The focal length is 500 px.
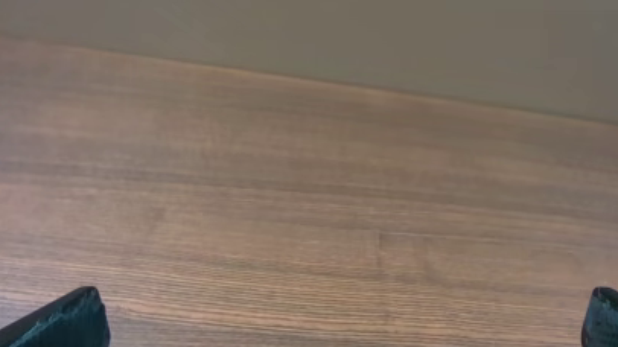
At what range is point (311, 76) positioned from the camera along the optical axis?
0.622m

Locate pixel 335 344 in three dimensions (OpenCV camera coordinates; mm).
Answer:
(17, 101, 301)

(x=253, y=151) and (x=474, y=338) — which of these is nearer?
(x=474, y=338)

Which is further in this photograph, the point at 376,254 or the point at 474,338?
the point at 376,254

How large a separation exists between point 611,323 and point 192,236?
1.013 ft

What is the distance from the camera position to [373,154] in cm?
48.9

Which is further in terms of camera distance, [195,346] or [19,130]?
[19,130]

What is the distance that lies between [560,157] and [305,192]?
0.312m

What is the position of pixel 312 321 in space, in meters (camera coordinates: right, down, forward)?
(0.003, 0.091, 0.313)

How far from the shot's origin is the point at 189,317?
0.305 metres

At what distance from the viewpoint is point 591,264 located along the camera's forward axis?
392mm

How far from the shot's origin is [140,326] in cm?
29.6

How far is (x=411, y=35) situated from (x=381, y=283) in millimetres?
347

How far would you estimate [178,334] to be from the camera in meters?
0.295

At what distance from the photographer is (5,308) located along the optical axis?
0.296 meters

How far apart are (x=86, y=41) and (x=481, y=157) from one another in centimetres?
48.3

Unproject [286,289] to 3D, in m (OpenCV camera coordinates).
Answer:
(-0.013, 0.075, 0.331)

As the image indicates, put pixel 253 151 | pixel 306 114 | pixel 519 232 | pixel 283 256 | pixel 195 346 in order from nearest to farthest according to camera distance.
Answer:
pixel 195 346 → pixel 283 256 → pixel 519 232 → pixel 253 151 → pixel 306 114

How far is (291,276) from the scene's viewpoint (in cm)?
34.2

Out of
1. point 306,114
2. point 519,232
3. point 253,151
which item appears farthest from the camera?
point 306,114

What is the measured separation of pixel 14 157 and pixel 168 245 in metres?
0.162

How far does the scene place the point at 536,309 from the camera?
1.126ft

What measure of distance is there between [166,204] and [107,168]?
6.7cm
